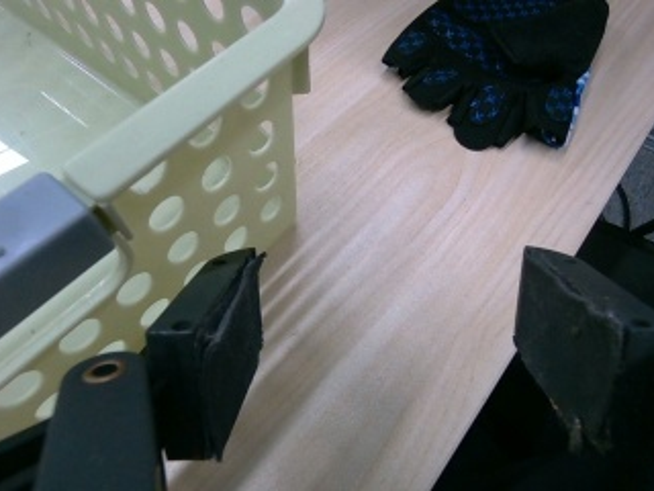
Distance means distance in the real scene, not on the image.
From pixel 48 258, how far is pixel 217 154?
1.78 inches

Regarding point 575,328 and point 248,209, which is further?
point 248,209

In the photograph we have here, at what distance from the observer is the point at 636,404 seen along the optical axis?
0.06 meters

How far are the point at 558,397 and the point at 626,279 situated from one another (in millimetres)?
233

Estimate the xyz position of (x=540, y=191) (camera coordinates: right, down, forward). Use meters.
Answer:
(0.084, -0.021, 0.169)

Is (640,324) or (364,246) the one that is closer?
(640,324)

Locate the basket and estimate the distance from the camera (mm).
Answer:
[189,113], 75 mm

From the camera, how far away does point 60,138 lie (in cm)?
18.3

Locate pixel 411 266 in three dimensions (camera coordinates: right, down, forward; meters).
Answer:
(0.029, 0.007, 0.152)

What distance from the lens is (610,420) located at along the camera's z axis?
65mm

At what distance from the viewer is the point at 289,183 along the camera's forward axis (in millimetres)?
140

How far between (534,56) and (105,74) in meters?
0.19

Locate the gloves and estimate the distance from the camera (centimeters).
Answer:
(505,62), 19.6 centimeters

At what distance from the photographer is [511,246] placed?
6.13 inches

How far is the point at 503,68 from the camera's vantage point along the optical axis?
194 millimetres

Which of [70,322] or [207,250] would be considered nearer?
[70,322]

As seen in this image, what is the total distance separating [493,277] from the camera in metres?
0.15

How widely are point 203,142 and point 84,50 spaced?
140 millimetres

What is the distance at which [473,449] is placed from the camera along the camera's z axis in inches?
9.34
